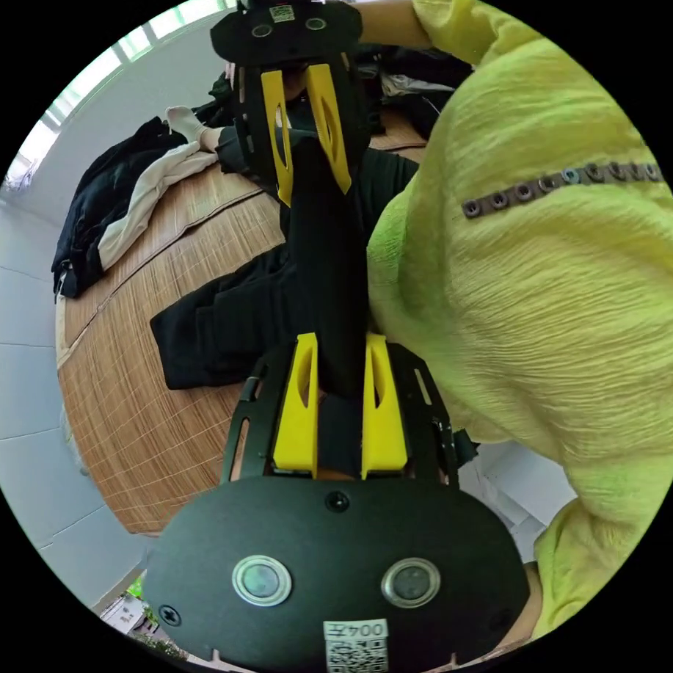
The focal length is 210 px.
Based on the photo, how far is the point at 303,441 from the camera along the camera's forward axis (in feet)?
0.218

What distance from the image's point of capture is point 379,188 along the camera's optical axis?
312mm

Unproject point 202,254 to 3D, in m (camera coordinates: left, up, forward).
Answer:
(0.343, 0.212, 0.445)

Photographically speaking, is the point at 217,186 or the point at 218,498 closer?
the point at 218,498

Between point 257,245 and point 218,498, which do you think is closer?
point 218,498

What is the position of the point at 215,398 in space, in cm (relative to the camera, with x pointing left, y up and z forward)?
(27.9, -14.0, 41.8)

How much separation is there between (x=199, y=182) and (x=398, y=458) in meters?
0.807

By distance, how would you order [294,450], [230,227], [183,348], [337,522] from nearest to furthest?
[337,522], [294,450], [183,348], [230,227]

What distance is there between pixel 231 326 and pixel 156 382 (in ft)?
1.018

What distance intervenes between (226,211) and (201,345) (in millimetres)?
366

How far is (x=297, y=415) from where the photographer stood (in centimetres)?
7.5

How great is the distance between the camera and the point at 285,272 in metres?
0.344

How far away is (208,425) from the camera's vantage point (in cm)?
41.1

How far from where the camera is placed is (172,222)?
0.448 metres

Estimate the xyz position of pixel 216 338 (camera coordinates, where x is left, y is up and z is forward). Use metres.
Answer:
(0.238, -0.003, 0.373)

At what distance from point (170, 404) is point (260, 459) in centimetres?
54.6

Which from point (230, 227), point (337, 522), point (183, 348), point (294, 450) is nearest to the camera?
point (337, 522)

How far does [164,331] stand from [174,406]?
19.4 centimetres

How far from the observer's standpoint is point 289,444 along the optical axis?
66 mm

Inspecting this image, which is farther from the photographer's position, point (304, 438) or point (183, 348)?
point (183, 348)

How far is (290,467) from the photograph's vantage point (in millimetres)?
60

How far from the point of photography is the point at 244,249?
1.475 ft

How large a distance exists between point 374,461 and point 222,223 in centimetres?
60.6
